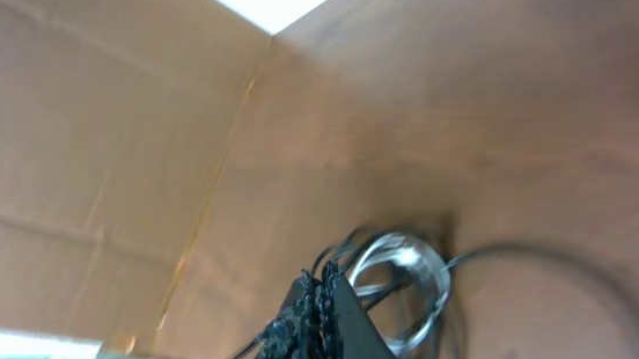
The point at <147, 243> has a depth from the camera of 81.2 centimetres.
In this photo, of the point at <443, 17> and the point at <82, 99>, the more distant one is the point at <82, 99>.
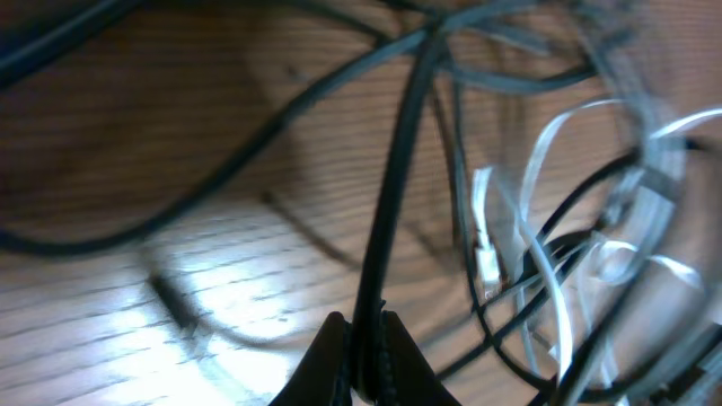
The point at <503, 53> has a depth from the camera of 16.0 centimetres.
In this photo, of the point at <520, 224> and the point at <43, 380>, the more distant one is the point at <520, 224>.
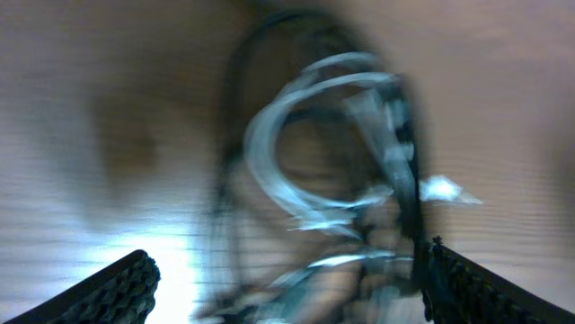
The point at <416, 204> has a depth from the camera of 19.5 centimetres.
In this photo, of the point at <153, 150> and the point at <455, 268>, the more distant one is the point at <153, 150>.
